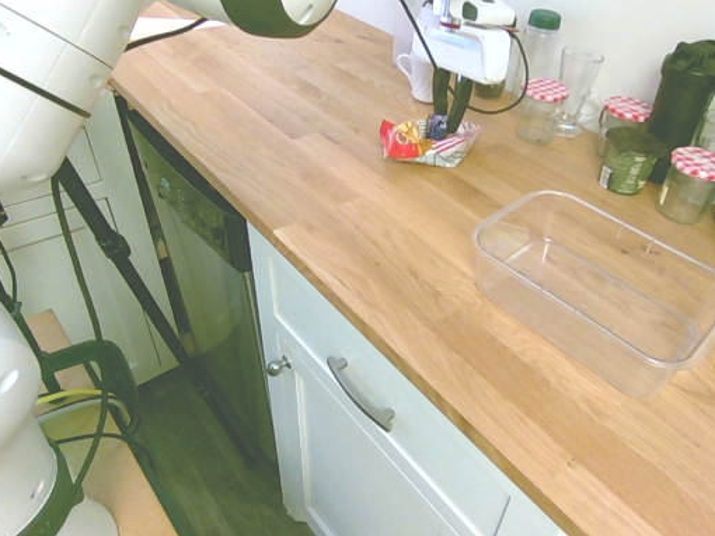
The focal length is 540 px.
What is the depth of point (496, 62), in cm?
77.0
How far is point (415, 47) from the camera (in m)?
0.898
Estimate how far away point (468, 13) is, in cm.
75.4
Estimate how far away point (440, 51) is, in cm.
84.5
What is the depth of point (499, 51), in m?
0.766
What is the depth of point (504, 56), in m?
0.773
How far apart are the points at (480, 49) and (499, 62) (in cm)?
3.3
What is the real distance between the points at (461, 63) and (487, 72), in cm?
5.8
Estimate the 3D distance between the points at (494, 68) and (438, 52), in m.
0.123
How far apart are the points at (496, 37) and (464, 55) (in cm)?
6.1
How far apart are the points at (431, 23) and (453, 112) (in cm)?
14.4
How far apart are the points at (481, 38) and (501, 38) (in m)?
0.030
